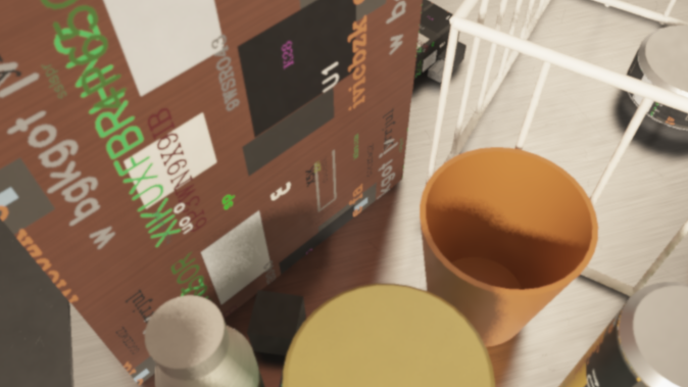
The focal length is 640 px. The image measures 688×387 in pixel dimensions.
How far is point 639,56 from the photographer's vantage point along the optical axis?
48.3cm

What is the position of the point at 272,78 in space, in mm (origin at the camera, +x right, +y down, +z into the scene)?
(-32, -51, 286)

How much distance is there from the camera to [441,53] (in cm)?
51.2

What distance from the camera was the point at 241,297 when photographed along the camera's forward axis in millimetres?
394

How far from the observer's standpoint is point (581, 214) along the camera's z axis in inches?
13.08

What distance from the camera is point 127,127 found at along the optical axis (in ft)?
0.799

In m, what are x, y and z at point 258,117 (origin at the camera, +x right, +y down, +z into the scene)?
(-0.039, -0.035, 0.296)

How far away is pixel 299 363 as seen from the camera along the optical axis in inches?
9.30

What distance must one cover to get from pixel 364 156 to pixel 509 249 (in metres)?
0.108

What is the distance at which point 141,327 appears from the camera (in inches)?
13.19

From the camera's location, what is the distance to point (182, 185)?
0.287 m

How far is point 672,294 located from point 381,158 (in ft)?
0.659

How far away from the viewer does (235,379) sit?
0.265 meters

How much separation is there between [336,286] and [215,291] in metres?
0.080

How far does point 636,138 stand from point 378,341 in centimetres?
32.9

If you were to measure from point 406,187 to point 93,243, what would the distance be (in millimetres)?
238

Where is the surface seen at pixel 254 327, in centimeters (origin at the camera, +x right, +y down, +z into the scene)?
(-5.1, 7.6, 36.3)
